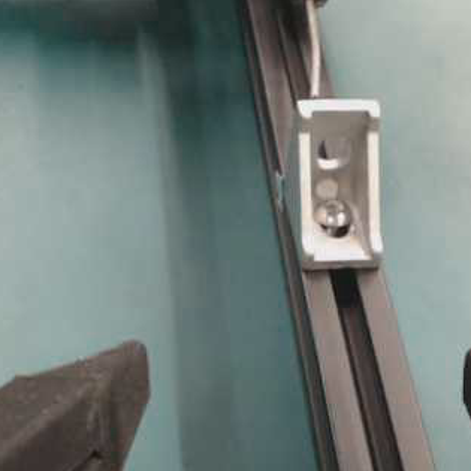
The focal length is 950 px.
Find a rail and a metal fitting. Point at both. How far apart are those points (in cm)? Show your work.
Rail: at (370, 423), depth ≈ 19.1 cm
Metal fitting: at (340, 183), depth ≈ 22.5 cm
Gap in the image plane ≈ 5.4 cm
Depth gap = 22.5 - 19.1 = 3.4 cm
Distance = sqrt(gap in the image plane^2 + depth gap^2) = sqrt(5.4^2 + 3.4^2) = 6.4 cm
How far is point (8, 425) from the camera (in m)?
0.119
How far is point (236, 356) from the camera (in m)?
0.243
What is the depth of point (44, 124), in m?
0.293
